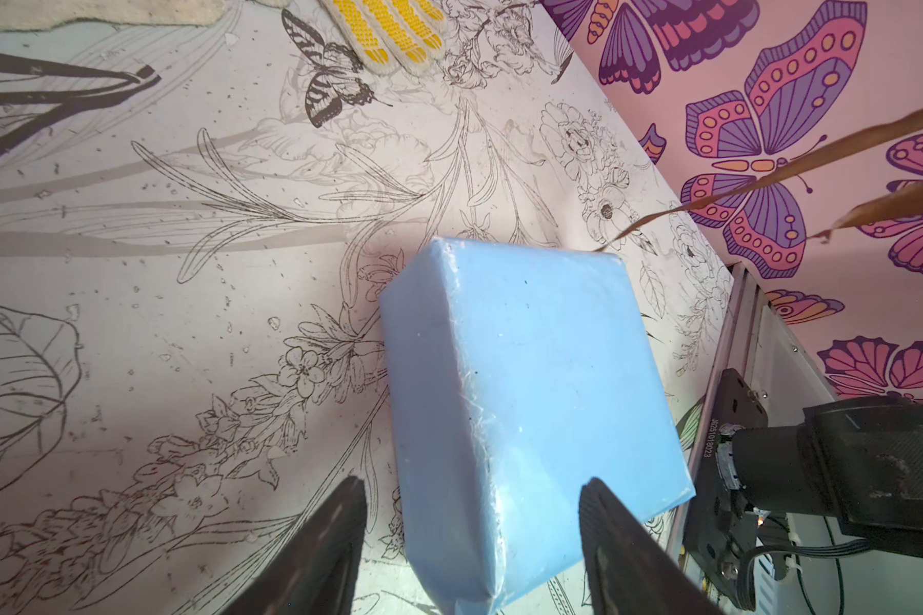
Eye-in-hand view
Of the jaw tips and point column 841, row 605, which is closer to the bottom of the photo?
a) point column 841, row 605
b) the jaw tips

a

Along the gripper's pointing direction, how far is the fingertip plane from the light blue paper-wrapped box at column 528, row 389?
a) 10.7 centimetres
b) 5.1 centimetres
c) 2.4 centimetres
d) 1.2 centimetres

b

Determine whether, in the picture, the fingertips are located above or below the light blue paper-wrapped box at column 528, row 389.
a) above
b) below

b

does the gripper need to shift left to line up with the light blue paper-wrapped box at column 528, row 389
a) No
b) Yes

a

